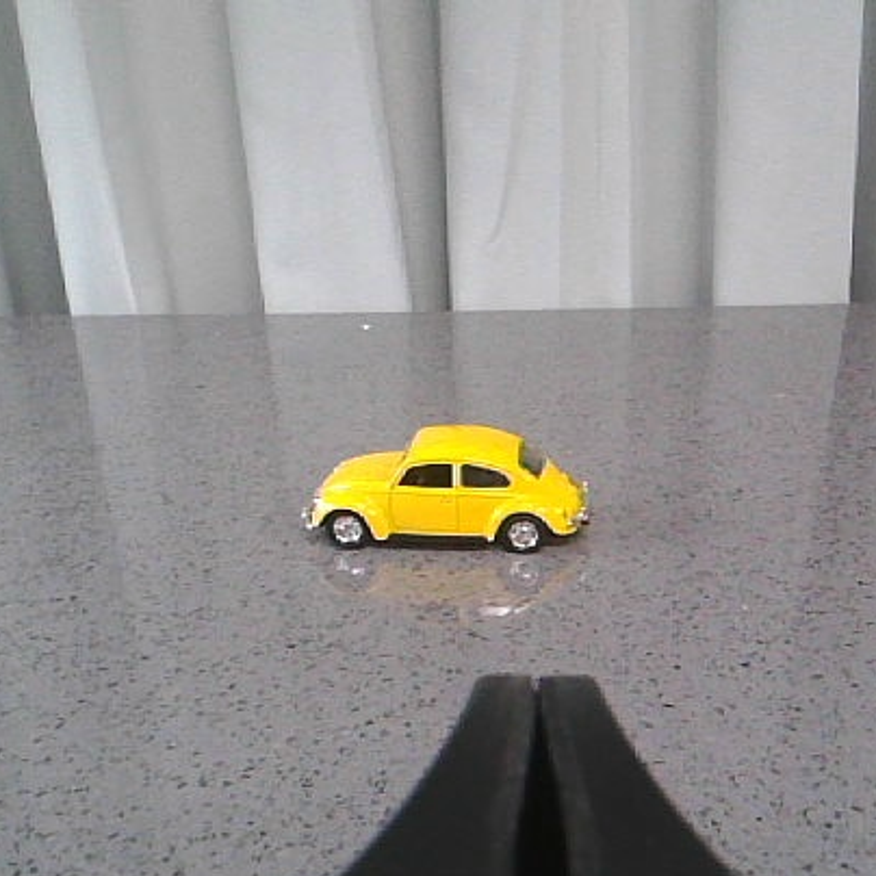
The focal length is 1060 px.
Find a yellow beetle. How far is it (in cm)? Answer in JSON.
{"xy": [467, 482], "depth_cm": 40.3}
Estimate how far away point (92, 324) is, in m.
0.717
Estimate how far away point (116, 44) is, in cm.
67.7
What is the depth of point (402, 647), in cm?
35.0
